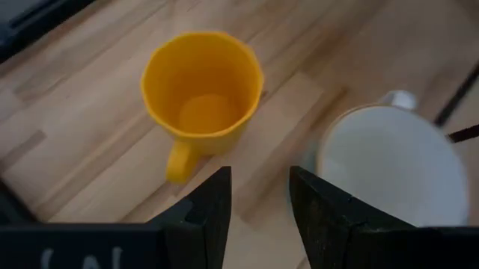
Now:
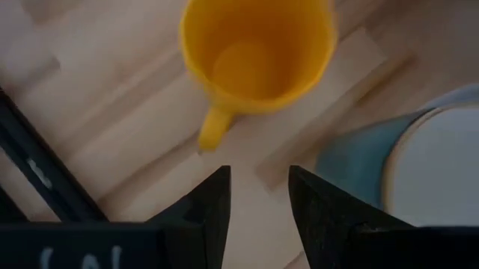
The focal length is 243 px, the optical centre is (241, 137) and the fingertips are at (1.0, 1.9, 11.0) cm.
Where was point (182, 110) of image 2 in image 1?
[156, 159]
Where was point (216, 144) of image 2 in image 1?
[185, 180]
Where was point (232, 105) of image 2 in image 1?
[192, 139]
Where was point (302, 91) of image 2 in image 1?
[248, 114]
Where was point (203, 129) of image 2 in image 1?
[168, 163]
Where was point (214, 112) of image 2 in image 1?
[177, 146]
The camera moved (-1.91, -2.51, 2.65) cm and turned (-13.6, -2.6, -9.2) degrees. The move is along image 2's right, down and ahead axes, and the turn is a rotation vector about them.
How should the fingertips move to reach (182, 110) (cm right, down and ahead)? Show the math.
In image 1: (156, 159)
Lens distortion: small
Without the rotation = (156, 159) rotated by (13.6, 2.6, 9.2) degrees = (169, 88)
Shift in y = 88 − 110 = -22 px
Pixels from centre = 88 − 137 = -49 px
Depth = (focal length × move down − pixels from centre × move ahead) ÷ shift = (243 × (-2.51) − (-49) × 2.65) ÷ (-22) = (-609.93 − (-129.85)) ÷ (-22) = -480.08 ÷ (-22) = 21.8 cm
Right of the camera = (x − centre x) × depth ÷ focal length = (182 − 241) × 21.8 ÷ 243 = -5.3 cm
Down from the camera = (y − centre y) × depth ÷ focal length = (110 − 137) × 21.8 ÷ 243 = -2.4 cm
Offset = (right, down, depth) − fingertips = (-5.3, -2.4, 21.8) − (1.0, 1.9, 11.0) = (-6.3, -4.3, 10.8) cm
Would closing now pinch that exact spot? no
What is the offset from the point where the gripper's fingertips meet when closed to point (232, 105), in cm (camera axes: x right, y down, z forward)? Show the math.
In image 1: (192, 139)
Lens distortion: small
Without the rotation = (192, 139) rotated by (13.6, 2.6, 9.2) degrees = (207, 74)
Shift in y = 74 − 105 = -31 px
Pixels from centre = 74 − 137 = -63 px
Depth = (focal length × move down − pixels from centre × move ahead) ÷ shift = (243 × (-2.51) − (-63) × 2.65) ÷ (-31) = (-609.93 − (-166.95)) ÷ (-31) = -442.98 ÷ (-31) = 14.3 cm
Right of the camera = (x − centre x) × depth ÷ focal length = (232 − 241) × 14.3 ÷ 243 = -0.5 cm
Down from the camera = (y − centre y) × depth ÷ focal length = (105 − 137) × 14.3 ÷ 243 = -1.9 cm
Offset = (right, down, depth) − fingertips = (-0.5, -1.9, 14.3) − (1.0, 1.9, 11.0) = (-1.5, -3.8, 3.3) cm
Would closing now pinch that exact spot? no
